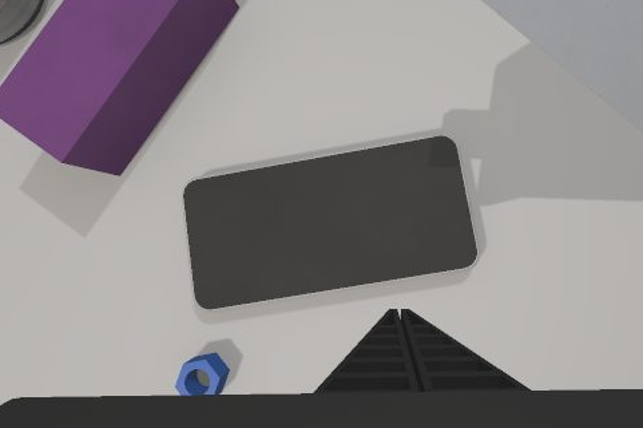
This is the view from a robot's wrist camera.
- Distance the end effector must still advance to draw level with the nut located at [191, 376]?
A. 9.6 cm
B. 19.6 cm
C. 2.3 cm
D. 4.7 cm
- D
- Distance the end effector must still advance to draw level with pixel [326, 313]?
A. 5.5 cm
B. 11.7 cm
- A
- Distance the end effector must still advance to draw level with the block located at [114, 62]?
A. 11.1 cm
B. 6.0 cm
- B
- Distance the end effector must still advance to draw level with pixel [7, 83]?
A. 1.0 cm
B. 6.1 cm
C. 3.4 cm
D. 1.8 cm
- B
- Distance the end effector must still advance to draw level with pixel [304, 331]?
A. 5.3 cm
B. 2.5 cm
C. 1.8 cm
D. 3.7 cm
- A
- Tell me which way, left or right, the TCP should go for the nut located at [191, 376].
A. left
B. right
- A
